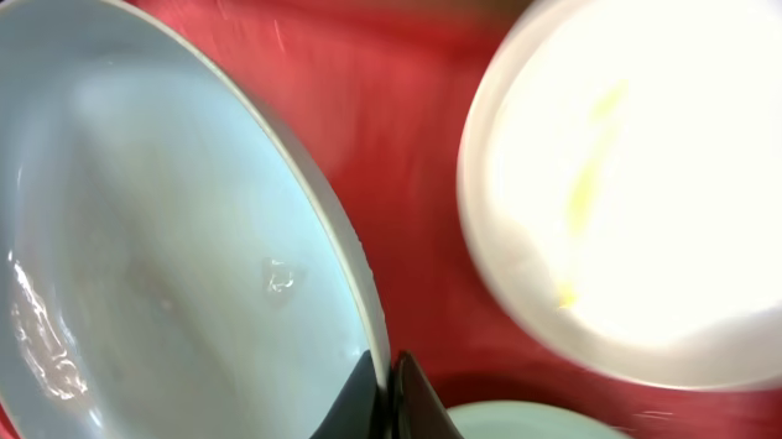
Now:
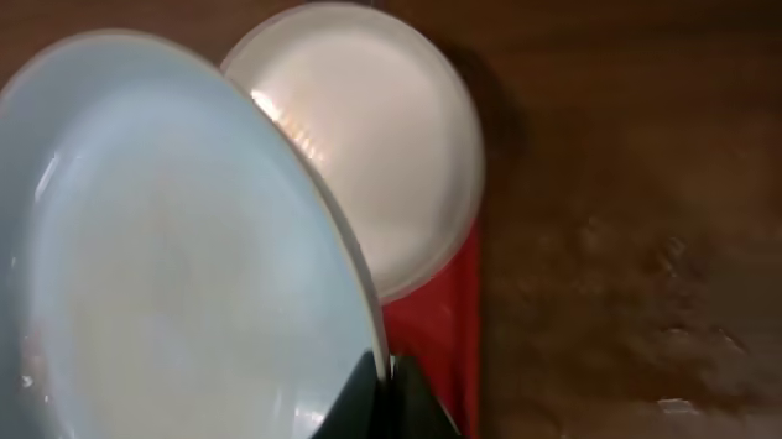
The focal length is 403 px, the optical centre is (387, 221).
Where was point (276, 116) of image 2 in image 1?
[557, 100]
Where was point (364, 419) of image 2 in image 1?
on the gripper
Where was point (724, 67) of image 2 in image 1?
out of view
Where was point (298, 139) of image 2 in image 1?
[569, 138]
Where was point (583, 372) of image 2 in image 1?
out of view
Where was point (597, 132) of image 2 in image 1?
out of view
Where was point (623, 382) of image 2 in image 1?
out of view
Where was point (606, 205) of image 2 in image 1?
out of view
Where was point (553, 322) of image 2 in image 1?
out of view
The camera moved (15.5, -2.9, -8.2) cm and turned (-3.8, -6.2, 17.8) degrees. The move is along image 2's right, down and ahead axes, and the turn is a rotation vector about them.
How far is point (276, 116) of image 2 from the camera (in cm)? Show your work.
Same point in image 1: (557, 100)
Lens distortion: small
Without the rotation = (557, 100) rotated by (3.8, 6.2, -17.8) degrees = (562, 7)
Shift in x = 562 - 276 = 286 px
Pixels from centre = 562 - 387 = 175 px
Depth = (focal length × move right - pixels from centre × move ahead) / shift = (403 × 15.5 - 175 × (-8.2)) / 286 = (6246.5 - (-1435)) / 286 = 7681.5 / 286 = 26.9 cm
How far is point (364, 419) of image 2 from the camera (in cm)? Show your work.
Same point in image 1: it moves with the camera, so can't triangulate
Estimated depth ≈ 6.2 cm
